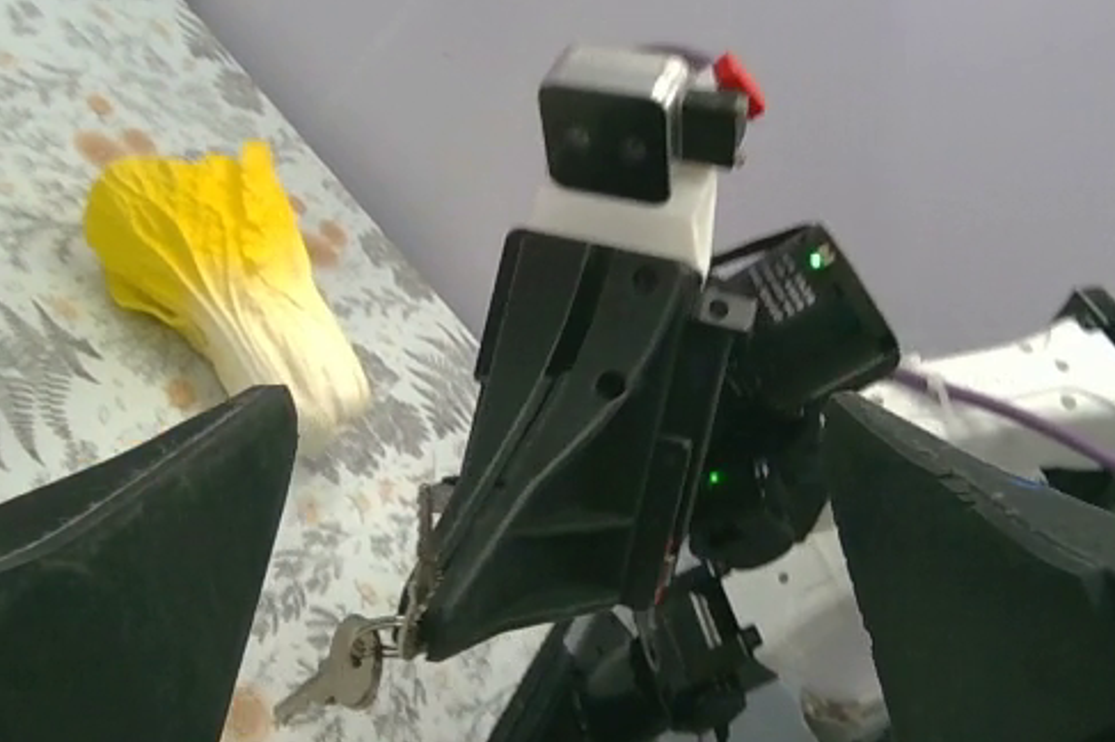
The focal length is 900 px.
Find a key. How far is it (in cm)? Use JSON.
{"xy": [344, 681], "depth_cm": 19.6}
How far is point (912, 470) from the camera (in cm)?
11.0
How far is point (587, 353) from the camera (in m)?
0.244
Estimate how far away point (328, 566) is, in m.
0.540
